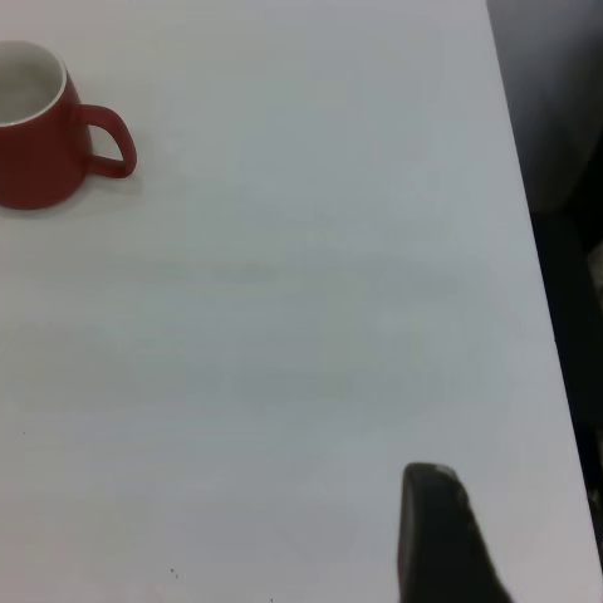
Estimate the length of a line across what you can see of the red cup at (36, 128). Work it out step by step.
Physical size ≈ 11.5 cm
Opposite edges: (3, 42), (64, 200)
Size in the image = √((64 - 3)² + (200 - 42)²) = 169 px
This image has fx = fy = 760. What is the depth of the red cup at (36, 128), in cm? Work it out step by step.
Distance from the camera = focal length · physical size / size in the image = 760 · 11.5 / 169 = 51.7 cm
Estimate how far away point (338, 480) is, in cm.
48.4
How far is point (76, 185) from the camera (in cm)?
57.0
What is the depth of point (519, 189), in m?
0.607
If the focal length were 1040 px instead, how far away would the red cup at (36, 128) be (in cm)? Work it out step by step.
Distance from the camera = focal length · physical size / size in the image = 1040 · 11.5 / 169 = 70.8 cm
